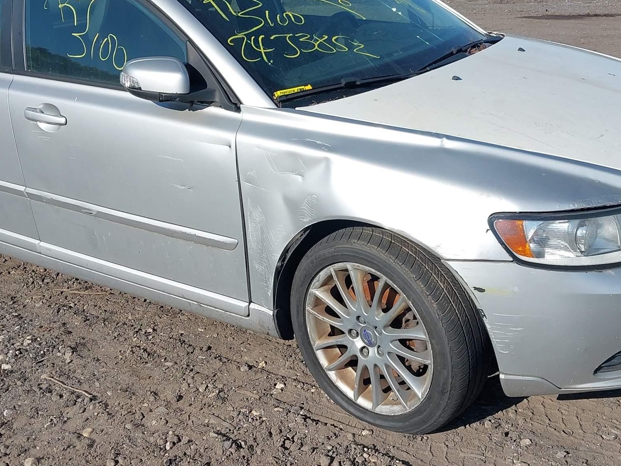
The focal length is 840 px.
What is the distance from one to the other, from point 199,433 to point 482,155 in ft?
4.97

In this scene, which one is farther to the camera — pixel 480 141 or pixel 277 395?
pixel 277 395

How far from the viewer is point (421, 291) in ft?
9.40

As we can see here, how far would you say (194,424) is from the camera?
337cm

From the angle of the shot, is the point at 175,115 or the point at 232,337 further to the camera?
the point at 232,337

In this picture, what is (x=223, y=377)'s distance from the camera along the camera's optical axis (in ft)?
12.1

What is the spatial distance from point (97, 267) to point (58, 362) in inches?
18.2

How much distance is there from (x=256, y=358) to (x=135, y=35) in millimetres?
1518

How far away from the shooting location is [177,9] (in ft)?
11.4

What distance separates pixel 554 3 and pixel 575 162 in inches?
541

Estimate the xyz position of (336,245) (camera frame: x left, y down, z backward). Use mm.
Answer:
(-93, 46, -3051)

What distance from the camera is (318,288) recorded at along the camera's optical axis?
3.20 metres

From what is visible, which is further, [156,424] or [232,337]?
[232,337]

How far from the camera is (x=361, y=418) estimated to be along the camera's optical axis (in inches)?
128

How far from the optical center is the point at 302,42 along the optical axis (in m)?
3.59

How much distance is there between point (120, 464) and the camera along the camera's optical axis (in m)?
3.16

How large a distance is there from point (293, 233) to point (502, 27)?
34.6 feet

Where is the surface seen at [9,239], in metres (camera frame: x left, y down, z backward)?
(1.53, 0.03, -4.34)

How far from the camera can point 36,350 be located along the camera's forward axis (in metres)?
4.04

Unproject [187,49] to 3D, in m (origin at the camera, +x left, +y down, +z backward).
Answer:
(0.50, -0.75, -3.43)

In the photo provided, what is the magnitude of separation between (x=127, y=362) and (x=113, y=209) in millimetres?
705
